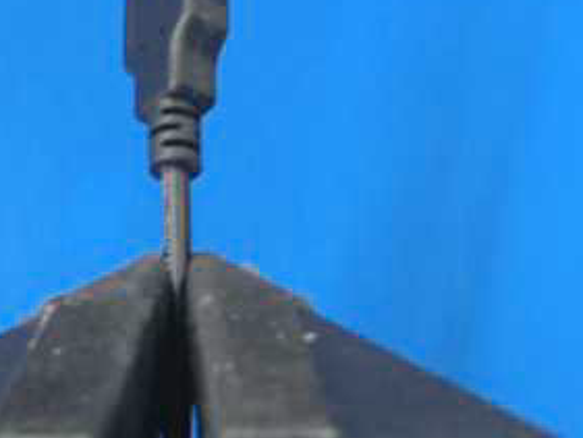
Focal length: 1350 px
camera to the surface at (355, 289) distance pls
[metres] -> 0.237 m
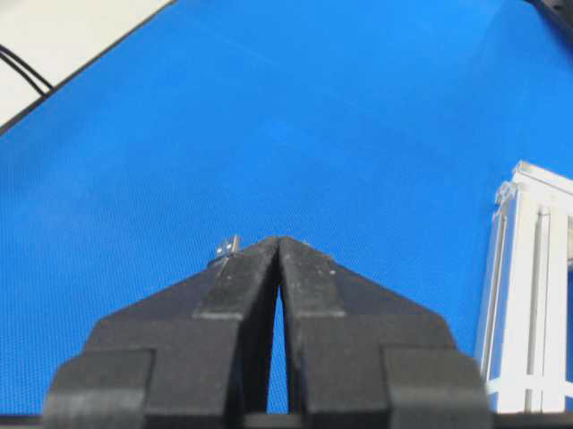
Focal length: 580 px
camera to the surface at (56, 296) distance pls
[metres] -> 0.240 m
